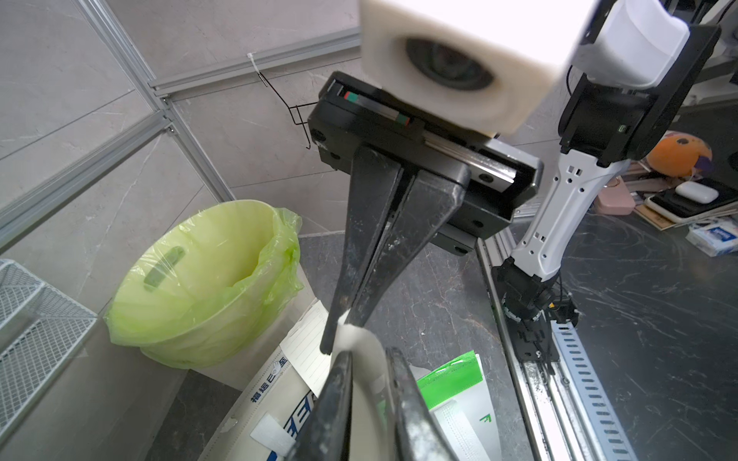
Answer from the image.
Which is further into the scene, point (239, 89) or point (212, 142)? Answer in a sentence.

From the camera's viewpoint, the farther of point (239, 89) and point (212, 142) is point (212, 142).

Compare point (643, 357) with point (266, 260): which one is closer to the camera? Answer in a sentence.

Of point (643, 357) and point (266, 260), the camera is closer to point (266, 260).

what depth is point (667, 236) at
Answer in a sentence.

The depth at point (667, 236) is 58.2 centimeters.

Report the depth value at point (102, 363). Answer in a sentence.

Point (102, 363) appears at a camera distance of 48.0 centimeters.

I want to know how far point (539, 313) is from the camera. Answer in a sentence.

In camera coordinates, point (539, 313) has a depth of 50.9 centimeters.

